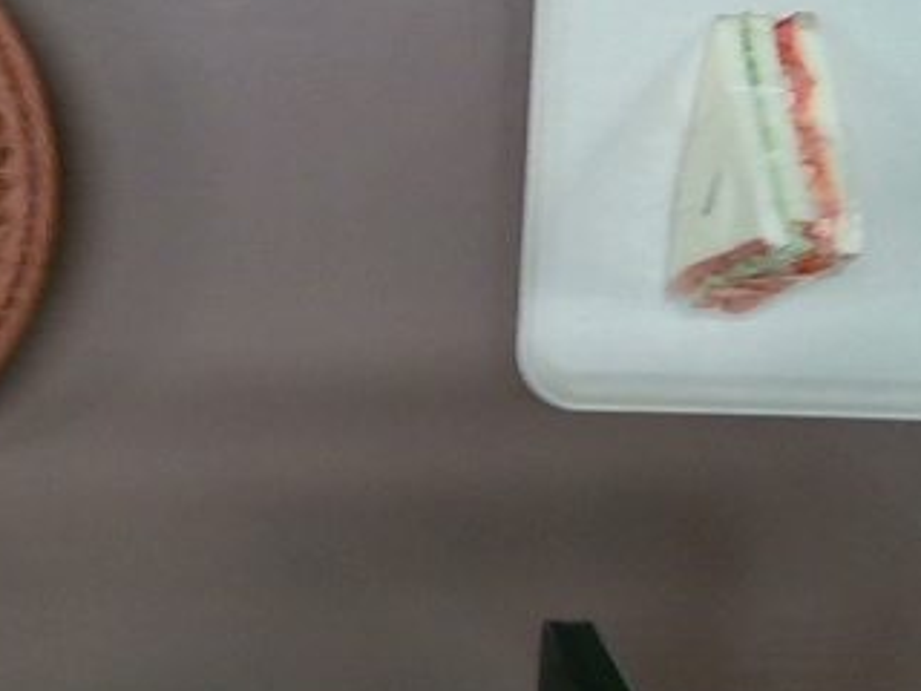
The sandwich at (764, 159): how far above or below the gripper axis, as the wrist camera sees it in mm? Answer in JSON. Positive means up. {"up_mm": 50}
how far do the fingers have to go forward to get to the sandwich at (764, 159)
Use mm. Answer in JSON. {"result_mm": 335}
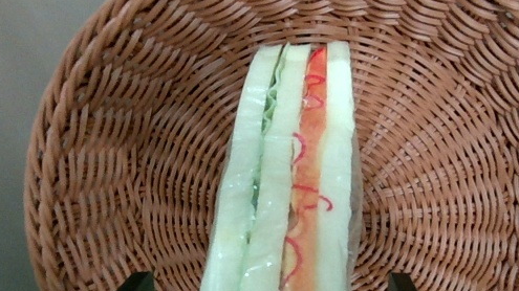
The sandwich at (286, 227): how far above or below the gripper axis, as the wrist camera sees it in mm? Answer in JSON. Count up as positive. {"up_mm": 28}
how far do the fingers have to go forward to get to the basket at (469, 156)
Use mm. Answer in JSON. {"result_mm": 63}
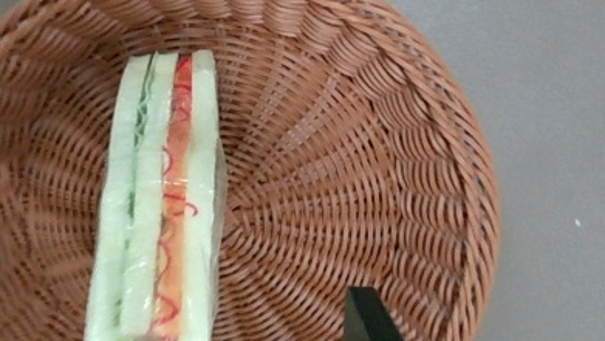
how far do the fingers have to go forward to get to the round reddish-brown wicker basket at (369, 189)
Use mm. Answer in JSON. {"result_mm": 165}
